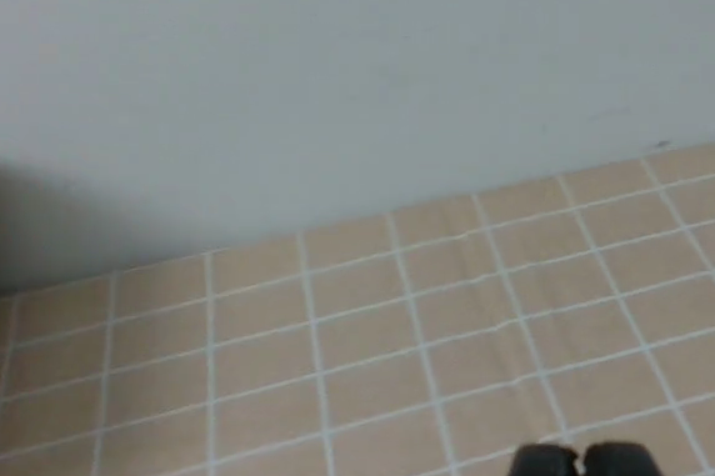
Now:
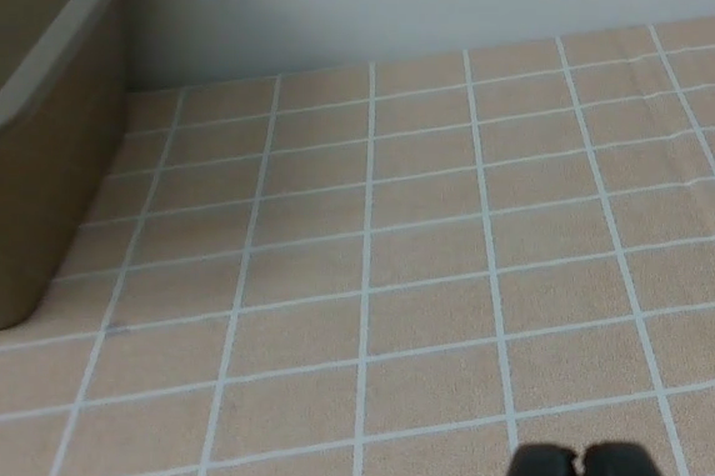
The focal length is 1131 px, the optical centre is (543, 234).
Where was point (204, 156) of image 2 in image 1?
[44, 381]
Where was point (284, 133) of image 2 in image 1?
[123, 346]
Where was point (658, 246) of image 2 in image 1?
[486, 458]
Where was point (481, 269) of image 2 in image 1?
out of view
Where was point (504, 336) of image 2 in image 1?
out of view
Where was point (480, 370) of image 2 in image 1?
out of view
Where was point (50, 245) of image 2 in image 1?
out of view
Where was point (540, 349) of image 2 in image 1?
out of view
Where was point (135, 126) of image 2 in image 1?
out of view
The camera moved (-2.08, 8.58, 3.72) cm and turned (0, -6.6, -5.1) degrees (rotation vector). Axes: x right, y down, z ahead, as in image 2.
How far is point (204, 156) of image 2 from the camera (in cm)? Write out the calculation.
In image 1: (44, 381)
Lens distortion: small
With the camera's turn undone = (44, 381) rotated by (0, 6.6, 5.1) degrees = (182, 337)
Disparity in y = 337 - 156 = 181 px
Pixels from centre = 337 - 234 = 103 px
Depth = (focal length × move down - pixels from centre × move ahead) / disparity = (1131 × 8.58 - 103 × 3.72) / 181 = (9703.98 - 383.16) / 181 = 9320.82 / 181 = 51.5 cm
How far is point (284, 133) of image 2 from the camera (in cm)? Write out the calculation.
In image 1: (123, 346)
Lens distortion: small
With the camera's turn undone = (123, 346) rotated by (0, 6.6, 5.1) degrees = (258, 311)
Disparity in y = 311 - 133 = 178 px
Pixels from centre = 311 - 234 = 77 px
Depth = (focal length × move down - pixels from centre × move ahead) / disparity = (1131 × 8.58 - 77 × 3.72) / 178 = (9703.98 - 286.44) / 178 = 9417.54 / 178 = 52.9 cm
